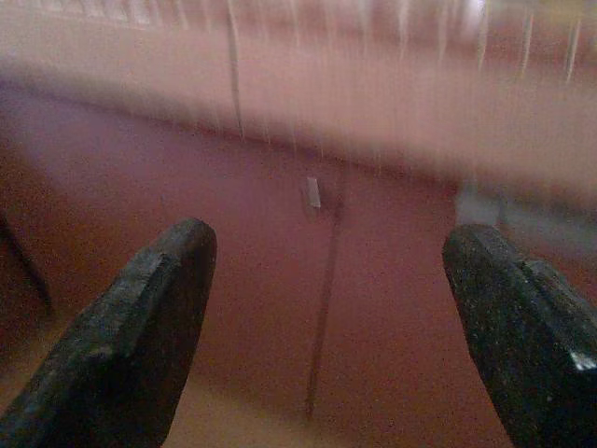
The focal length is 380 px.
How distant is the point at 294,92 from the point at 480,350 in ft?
0.624

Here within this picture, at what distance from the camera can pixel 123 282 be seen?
69 millimetres

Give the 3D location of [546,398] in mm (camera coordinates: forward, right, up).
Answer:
(63, 41, -30)

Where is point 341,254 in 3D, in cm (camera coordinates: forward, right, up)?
(38.4, 4.4, -3.7)

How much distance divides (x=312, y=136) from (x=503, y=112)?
11.1 cm

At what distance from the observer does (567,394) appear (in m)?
0.059

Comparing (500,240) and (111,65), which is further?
(111,65)

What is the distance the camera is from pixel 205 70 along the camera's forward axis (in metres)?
0.249

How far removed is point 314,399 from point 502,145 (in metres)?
0.552

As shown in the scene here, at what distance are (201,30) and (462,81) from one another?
16.0 centimetres

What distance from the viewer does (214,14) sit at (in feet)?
0.791

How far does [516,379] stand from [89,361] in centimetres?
7.4

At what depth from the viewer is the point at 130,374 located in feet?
0.191

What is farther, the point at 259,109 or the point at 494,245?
the point at 259,109

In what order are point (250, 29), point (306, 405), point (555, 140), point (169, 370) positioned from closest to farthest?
point (169, 370) < point (555, 140) < point (250, 29) < point (306, 405)

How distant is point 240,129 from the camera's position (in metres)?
0.268

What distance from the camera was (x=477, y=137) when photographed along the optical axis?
0.209 m

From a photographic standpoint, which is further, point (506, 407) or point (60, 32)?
point (60, 32)

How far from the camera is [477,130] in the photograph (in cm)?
20.6

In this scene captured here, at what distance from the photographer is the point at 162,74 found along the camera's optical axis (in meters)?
0.263

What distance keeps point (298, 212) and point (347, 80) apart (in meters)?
0.169

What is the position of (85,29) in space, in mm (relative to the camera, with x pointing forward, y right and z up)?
(268, -151, 134)

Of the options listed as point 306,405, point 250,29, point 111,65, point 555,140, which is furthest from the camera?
point 306,405
